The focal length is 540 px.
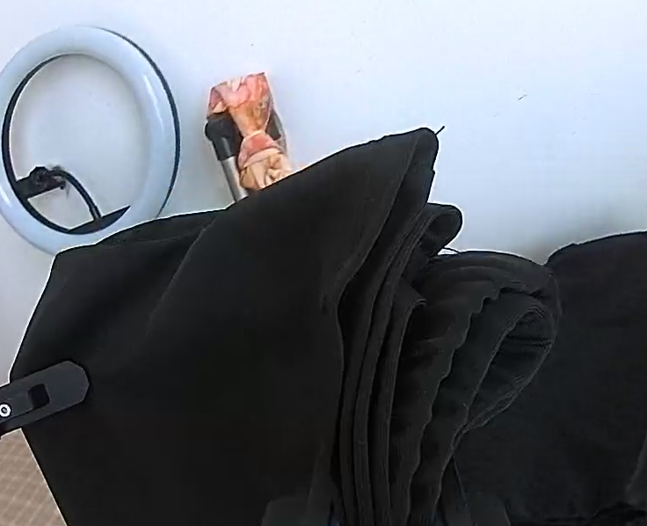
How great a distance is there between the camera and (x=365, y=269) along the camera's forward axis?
10.1 centimetres

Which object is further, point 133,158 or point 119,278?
point 133,158

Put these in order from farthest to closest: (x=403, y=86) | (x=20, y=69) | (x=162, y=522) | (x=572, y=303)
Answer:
(x=20, y=69)
(x=403, y=86)
(x=572, y=303)
(x=162, y=522)

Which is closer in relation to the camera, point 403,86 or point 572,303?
point 572,303

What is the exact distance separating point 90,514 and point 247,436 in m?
0.10

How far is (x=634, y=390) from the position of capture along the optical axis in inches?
9.57

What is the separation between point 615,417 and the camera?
0.24 metres

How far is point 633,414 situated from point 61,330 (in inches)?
10.59

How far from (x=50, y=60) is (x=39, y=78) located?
0.06 m

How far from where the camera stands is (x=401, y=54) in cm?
42.5

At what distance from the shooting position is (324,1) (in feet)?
1.38

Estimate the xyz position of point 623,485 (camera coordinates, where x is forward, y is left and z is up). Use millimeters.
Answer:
(203, -135, -100)

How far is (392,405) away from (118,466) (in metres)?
0.15

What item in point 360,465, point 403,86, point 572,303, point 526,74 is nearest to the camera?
point 360,465

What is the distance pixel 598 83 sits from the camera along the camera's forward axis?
375 millimetres

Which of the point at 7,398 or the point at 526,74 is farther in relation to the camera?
the point at 526,74

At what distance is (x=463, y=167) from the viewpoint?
1.491ft

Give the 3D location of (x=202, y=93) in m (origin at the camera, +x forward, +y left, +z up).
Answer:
(0.503, 0.120, 0.166)

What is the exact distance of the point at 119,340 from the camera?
20.6 centimetres

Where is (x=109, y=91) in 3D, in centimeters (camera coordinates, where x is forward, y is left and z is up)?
(53.3, 23.3, 18.7)

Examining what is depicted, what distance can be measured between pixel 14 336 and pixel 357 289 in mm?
973

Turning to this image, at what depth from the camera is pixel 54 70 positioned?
538mm

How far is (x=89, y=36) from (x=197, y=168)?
7.23 inches
